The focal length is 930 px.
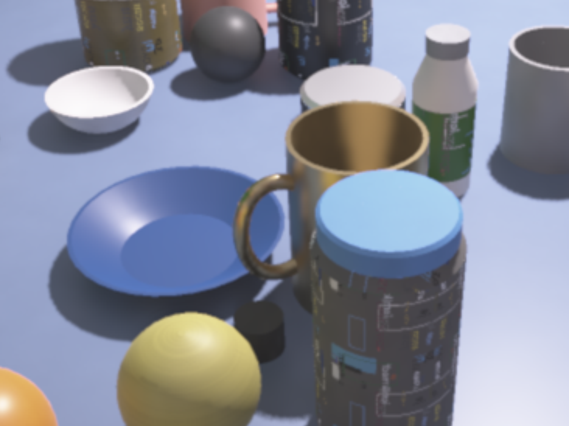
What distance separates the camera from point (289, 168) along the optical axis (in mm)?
531

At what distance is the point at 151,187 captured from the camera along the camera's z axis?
66.6cm

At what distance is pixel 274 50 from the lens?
876 millimetres

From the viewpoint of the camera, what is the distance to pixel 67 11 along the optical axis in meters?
0.967

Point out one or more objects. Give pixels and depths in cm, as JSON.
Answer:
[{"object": "jar", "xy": [324, 0], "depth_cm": 76.9}, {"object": "bottle", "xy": [446, 104], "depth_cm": 62.2}]

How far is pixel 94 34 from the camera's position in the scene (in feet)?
2.700

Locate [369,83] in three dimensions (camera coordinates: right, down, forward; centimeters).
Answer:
(6.8, -10.4, 74.3)

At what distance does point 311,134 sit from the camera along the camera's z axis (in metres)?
0.567

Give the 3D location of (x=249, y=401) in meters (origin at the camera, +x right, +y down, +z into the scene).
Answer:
(-0.017, 0.093, 0.466)

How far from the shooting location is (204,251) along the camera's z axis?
62.6 centimetres

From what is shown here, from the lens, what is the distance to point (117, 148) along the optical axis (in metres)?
0.744
